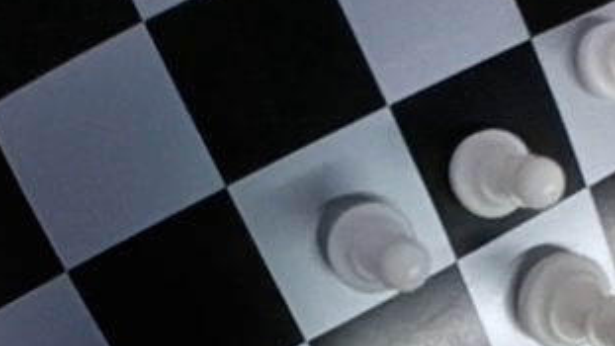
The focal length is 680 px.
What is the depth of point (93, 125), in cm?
10.8
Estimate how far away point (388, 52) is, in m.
0.11
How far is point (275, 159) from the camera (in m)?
0.11
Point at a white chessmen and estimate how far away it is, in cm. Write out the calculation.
Position in the image: (501, 178)
Endpoints: (507, 131), (507, 214)
Apparent size = 214 - 131 = 83 px
Actual size ~ 1.5 cm
Depth = focal length * actual size / apparent size = 680 * 1.5 / 83 = 12.3 cm
